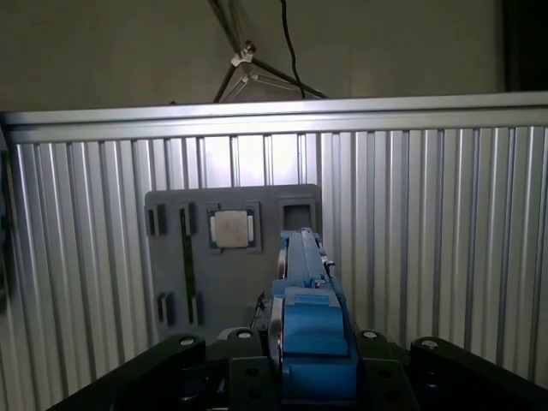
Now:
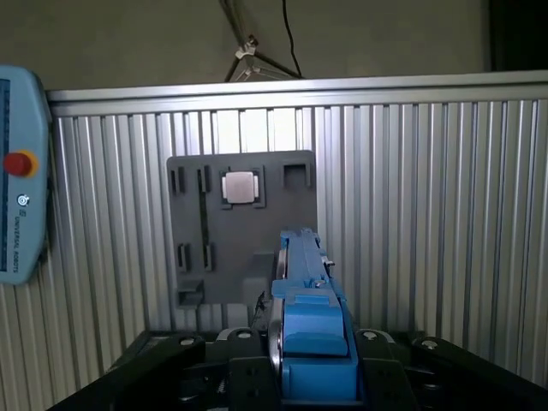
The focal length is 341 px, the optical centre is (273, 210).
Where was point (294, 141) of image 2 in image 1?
[297, 173]
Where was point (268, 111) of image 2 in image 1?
[265, 137]
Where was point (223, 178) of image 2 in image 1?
[212, 218]
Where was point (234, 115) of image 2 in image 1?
[224, 141]
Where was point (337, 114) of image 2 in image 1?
[347, 141]
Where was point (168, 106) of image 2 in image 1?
[146, 131]
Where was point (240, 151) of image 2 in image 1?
[232, 185]
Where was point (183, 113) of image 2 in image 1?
[164, 139]
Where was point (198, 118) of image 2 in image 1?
[181, 145]
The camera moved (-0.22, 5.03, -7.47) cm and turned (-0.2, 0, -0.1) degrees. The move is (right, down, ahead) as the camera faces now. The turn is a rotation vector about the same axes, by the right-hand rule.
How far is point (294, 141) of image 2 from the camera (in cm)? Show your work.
In image 1: (297, 173)
Lens distortion: small
Corrected for the turn = (297, 173) rotated by (0.2, 0, 0.1) degrees = (297, 172)
Parallax in y = 172 - 141 = 31 px
Pixels from centre = 172 - 210 = -38 px
Depth = (focal length × move down - pixels from centre × move ahead) / parallax = (341 × 5.03 - (-38) × (-7.47)) / 31 = (1715.23 - 283.86) / 31 = 1431.37 / 31 = 46.2 cm
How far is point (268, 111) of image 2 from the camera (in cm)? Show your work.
In image 1: (265, 137)
Lens distortion: small
Corrected for the turn = (265, 137) rotated by (0.2, 0, 0.1) degrees = (265, 136)
Parallax in y = 136 - 111 = 25 px
Pixels from centre = 136 - 210 = -74 px
Depth = (focal length × move down - pixels from centre × move ahead) / parallax = (341 × 5.03 - (-74) × (-7.47)) / 25 = (1715.23 - 552.78) / 25 = 1162.45 / 25 = 46.5 cm
